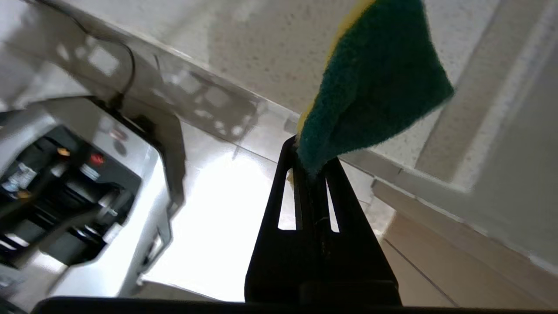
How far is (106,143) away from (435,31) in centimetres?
79.6

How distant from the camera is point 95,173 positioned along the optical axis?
2.516 feet

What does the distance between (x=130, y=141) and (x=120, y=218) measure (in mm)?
284

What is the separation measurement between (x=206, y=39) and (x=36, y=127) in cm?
78.0

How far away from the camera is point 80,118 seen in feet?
2.39

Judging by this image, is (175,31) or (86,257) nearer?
(175,31)

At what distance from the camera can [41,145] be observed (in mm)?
744

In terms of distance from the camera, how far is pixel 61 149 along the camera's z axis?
0.76 meters

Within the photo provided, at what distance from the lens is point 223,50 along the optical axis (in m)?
0.20

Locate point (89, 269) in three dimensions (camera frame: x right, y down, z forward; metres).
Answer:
(-0.581, 0.346, 0.850)

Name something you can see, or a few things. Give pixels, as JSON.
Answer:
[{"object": "sponge", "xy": [375, 83]}]

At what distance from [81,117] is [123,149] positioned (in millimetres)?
128

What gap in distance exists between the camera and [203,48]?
0.662 feet

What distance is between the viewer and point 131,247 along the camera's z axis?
870 mm

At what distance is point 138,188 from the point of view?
0.80 meters

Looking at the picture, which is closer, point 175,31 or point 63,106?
point 175,31

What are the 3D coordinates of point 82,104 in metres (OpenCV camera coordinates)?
(-0.511, -0.134, 0.723)
